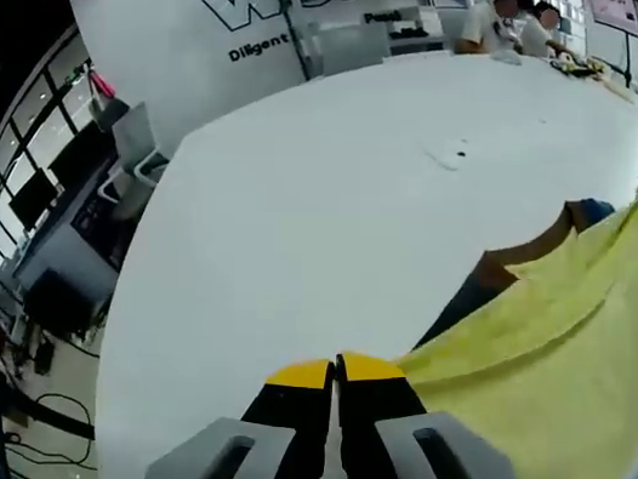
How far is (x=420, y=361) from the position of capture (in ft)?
0.425

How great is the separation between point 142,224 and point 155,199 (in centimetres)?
7.3

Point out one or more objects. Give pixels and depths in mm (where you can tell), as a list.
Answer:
- white table (326, 193): 270 mm
- lettered white wall (229, 35): 1594 mm
- brown collar (523, 256): 152 mm
- yellow shirt (545, 363)

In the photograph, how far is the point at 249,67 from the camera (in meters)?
1.835

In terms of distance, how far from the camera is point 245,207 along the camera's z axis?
0.296 metres

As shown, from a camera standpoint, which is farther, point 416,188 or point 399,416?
point 416,188

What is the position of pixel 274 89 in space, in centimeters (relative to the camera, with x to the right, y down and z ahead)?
(-40.1, -136.0, 202.5)

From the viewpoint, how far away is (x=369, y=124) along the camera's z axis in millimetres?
361

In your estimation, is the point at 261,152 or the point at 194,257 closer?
the point at 194,257

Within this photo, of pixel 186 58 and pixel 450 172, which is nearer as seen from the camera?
pixel 450 172

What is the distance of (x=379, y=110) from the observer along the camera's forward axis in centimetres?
39.1

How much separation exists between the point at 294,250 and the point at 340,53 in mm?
1686

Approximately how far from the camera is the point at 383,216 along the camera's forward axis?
0.226 m

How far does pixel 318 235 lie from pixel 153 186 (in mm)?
1464

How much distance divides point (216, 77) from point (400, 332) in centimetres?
241.9

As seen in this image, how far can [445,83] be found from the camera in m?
0.442

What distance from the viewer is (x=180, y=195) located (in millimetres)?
386

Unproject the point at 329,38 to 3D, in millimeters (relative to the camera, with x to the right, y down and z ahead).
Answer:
(66, -1324, 1314)
